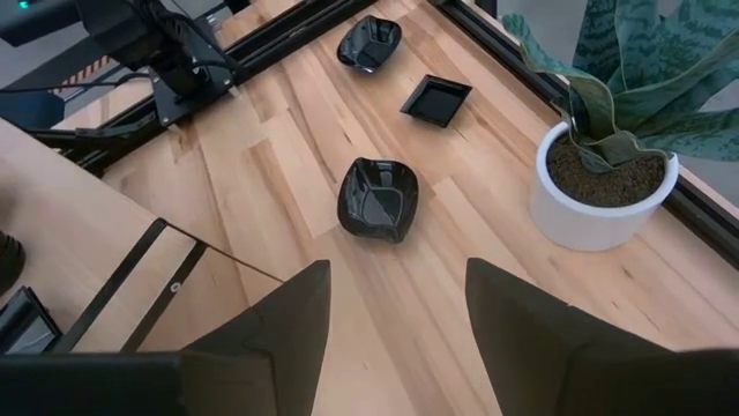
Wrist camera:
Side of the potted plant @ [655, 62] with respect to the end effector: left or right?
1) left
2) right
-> 2
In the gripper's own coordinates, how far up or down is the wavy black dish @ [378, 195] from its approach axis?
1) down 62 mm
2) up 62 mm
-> 1
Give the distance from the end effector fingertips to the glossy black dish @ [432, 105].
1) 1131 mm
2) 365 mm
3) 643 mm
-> 2
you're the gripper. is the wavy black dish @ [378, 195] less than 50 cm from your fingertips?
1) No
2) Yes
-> 2
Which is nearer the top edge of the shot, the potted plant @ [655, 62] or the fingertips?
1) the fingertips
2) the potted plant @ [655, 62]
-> 2
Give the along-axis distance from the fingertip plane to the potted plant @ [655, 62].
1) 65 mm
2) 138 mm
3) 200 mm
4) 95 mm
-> 2
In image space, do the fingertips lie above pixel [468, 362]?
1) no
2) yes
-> 2
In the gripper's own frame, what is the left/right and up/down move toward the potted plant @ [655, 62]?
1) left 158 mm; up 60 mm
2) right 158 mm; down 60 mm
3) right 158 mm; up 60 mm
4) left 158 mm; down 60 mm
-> 3
